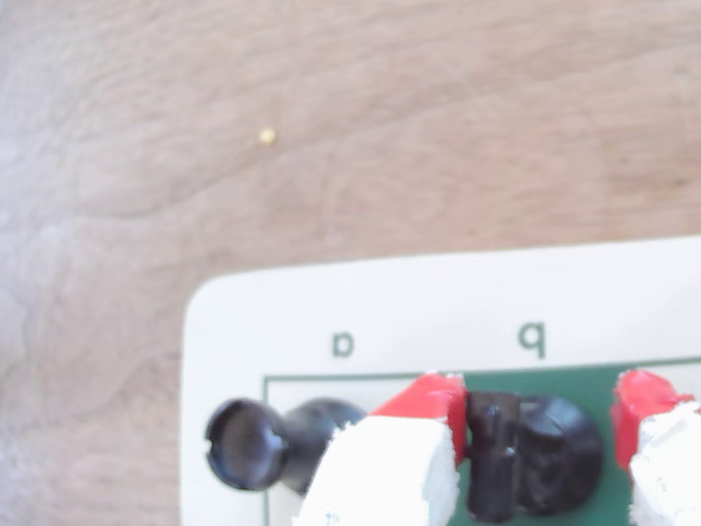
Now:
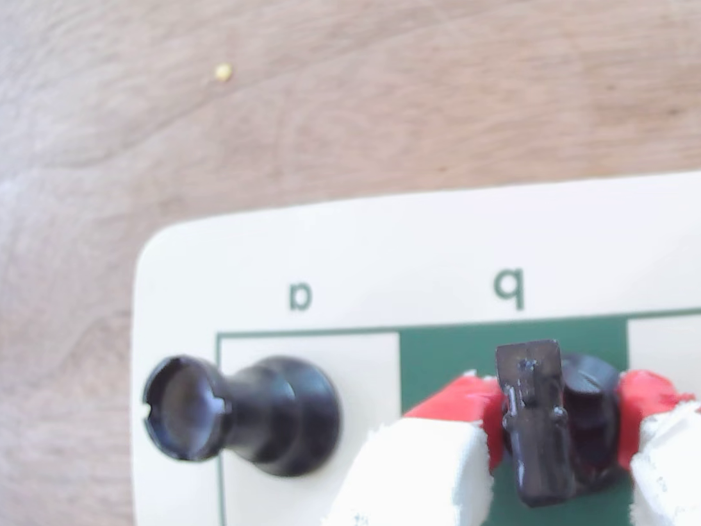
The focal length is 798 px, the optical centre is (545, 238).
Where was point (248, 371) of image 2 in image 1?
[298, 411]
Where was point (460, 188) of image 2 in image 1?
[489, 250]
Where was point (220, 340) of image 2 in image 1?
[267, 382]
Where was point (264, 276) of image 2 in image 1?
[308, 325]
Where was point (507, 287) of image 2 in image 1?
[531, 338]
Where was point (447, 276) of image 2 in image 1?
[478, 328]
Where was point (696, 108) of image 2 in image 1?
[700, 179]
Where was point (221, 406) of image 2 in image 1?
[279, 443]
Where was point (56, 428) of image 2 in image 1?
[103, 459]
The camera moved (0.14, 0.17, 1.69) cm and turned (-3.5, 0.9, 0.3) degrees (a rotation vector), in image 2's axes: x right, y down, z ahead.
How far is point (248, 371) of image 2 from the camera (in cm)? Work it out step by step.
Match in image 1: (298, 411)
Lens distortion: too large to triangulate
Depth ≈ 11.8 cm
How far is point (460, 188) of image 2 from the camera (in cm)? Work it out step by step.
Match in image 1: (489, 250)
Lens distortion: small
Without the rotation = (489, 250) rotated by (3.5, -0.9, -0.3) degrees = (476, 202)
Disparity in x = 476 - 460 = 16 px
Pixels from centre = 476 - 545 = -69 px
Depth = (focal length * move right - pixels from centre * move ahead) / disparity = (798 * 0.14 - (-69) * 1.69) / 16 = (111.72 - (-116.61)) / 16 = 228.33 / 16 = 14.3 cm
